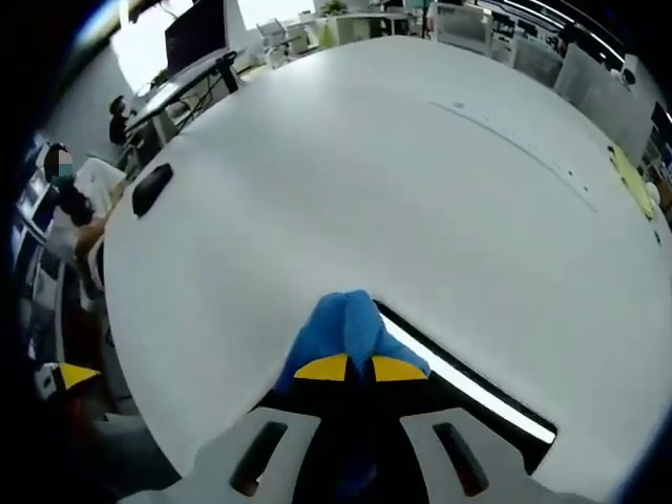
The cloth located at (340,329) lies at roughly 12 centimetres from the camera.
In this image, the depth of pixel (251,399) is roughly 13 centimetres.
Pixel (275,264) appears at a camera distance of 17 centimetres.
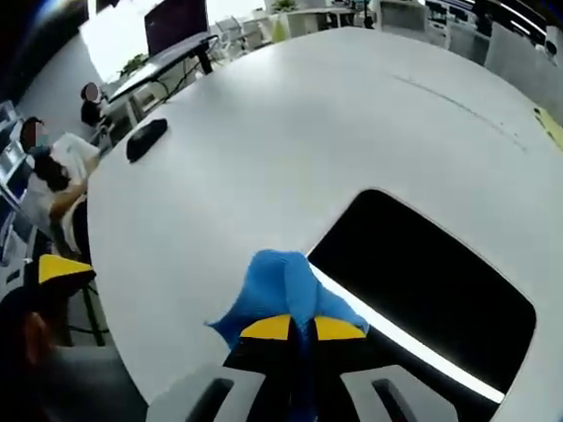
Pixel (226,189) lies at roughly 21 centimetres from the camera.
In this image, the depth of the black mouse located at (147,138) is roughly 31 centimetres.
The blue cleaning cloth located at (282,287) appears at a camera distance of 11 centimetres.
